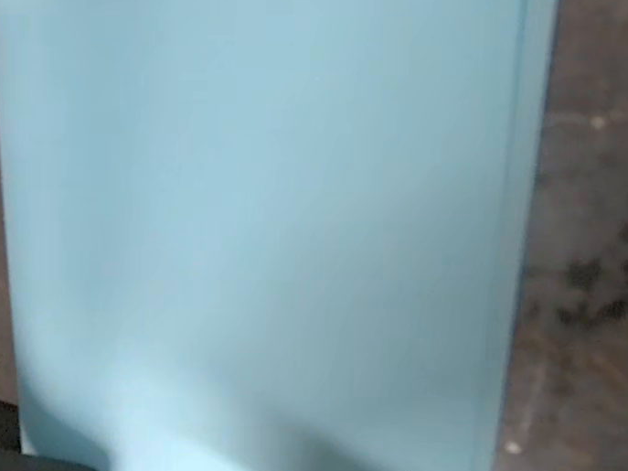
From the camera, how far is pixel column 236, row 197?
It's roughly 4 in from the lens.
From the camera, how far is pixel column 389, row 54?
It's roughly 4 in from the lens.
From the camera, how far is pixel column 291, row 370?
It's roughly 4 in from the lens.
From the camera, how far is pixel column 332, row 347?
It's roughly 4 in from the lens.
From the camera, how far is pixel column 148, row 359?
It's roughly 5 in from the lens.
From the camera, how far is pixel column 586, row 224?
It's roughly 3 in from the lens.
